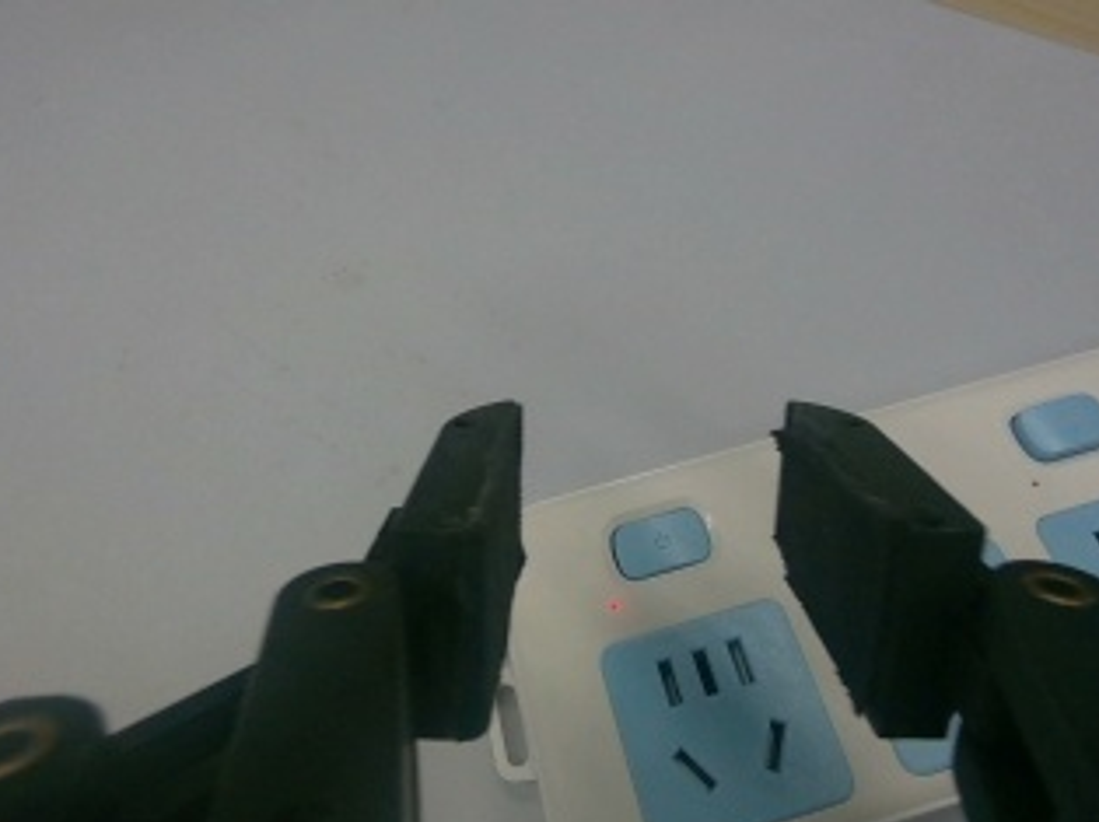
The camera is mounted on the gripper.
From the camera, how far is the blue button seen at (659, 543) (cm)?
14.3 cm
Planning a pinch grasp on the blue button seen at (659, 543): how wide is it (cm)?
1.1 cm
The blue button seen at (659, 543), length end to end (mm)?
17 mm
